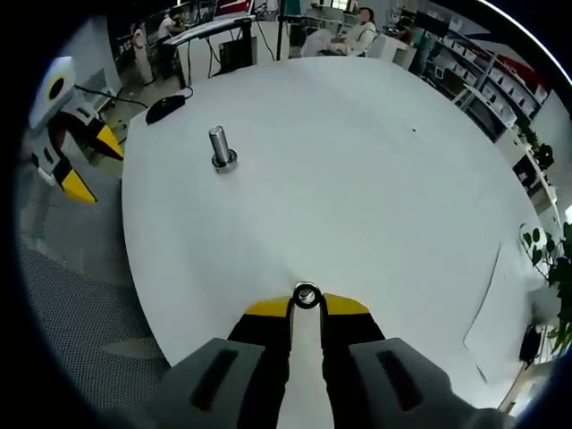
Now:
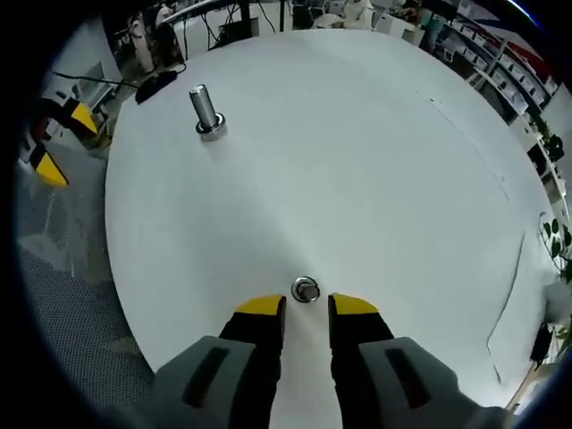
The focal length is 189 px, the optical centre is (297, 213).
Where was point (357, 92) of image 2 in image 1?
[346, 129]
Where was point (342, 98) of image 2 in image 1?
[333, 136]
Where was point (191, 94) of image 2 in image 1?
[211, 134]
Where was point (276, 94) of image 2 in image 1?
[277, 131]
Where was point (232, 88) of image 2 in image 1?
[239, 121]
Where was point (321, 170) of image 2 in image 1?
[314, 201]
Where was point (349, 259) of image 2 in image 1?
[335, 269]
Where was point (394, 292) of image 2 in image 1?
[371, 295]
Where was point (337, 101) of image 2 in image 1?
[329, 139]
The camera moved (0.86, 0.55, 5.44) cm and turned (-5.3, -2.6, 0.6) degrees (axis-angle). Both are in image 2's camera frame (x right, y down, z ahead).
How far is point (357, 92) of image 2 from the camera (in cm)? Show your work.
Same point in image 1: (346, 129)
Lens distortion: too large to triangulate
Estimated depth ≈ 24.5 cm
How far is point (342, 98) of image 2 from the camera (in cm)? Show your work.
Same point in image 1: (333, 136)
Lens distortion: too large to triangulate
Estimated depth ≈ 23.4 cm
